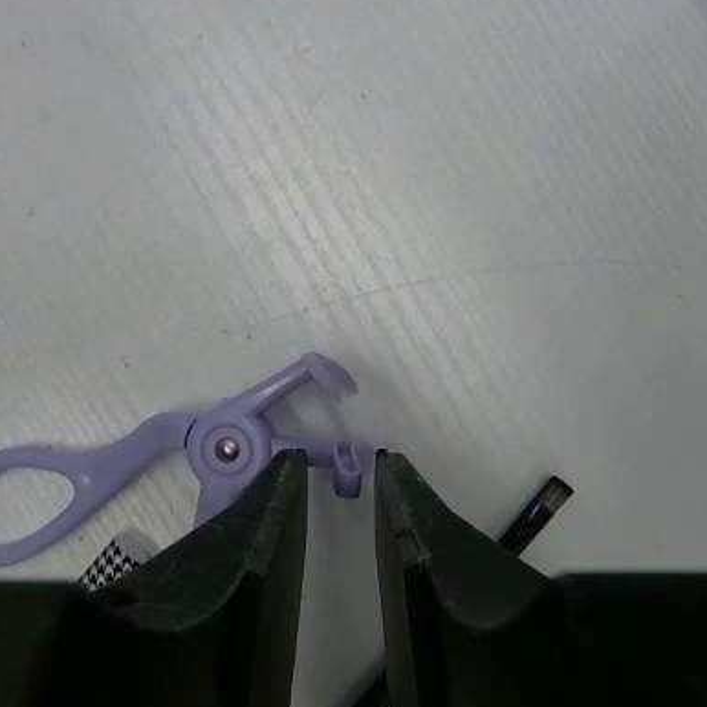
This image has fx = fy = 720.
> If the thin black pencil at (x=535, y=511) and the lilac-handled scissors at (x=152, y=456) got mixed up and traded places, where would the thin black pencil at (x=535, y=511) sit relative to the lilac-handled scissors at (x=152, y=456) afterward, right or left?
left
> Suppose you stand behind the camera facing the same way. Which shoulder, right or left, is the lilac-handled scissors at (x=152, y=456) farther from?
right
